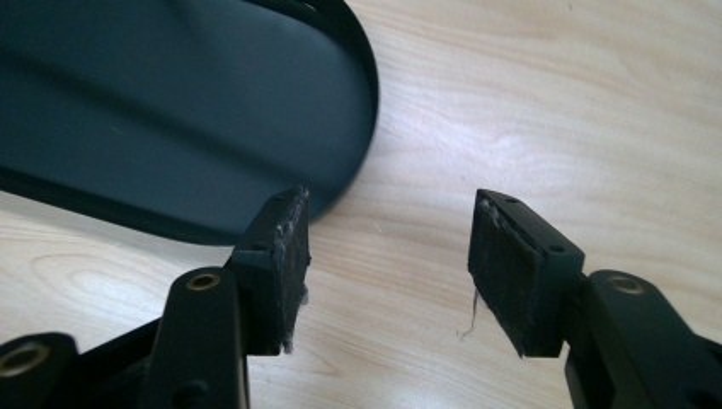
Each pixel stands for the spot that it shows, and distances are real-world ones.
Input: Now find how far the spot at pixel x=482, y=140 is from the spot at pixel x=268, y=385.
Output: 18.1 centimeters.
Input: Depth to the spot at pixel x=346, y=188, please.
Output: 20.1 centimeters.
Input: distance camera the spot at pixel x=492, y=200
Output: 9.4 centimeters.
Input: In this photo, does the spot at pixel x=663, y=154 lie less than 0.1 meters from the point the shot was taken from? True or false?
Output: False.
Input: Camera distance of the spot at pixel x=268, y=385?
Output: 19.5 centimeters.
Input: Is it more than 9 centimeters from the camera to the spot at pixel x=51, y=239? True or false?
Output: True.
